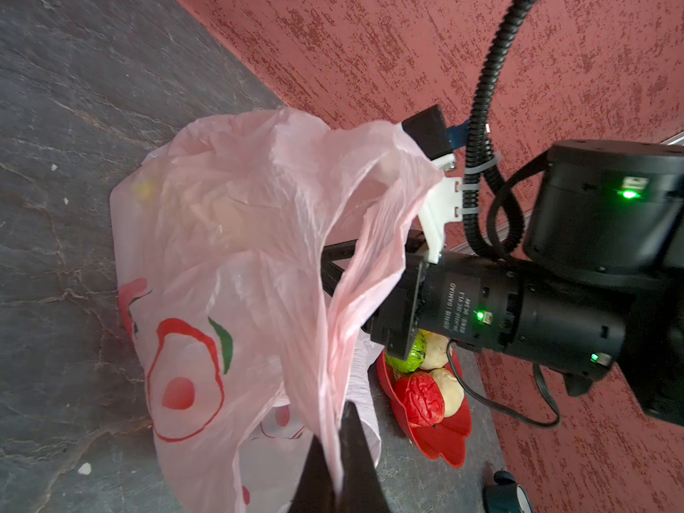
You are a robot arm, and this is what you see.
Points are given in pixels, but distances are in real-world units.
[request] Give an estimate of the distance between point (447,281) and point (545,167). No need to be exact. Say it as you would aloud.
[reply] eight centimetres
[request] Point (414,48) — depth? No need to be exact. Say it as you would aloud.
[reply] fifty-three centimetres
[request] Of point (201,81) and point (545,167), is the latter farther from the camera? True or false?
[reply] false
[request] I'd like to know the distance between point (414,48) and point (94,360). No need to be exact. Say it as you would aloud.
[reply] sixty-two centimetres
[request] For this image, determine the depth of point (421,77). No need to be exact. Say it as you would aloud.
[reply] fifty-seven centimetres
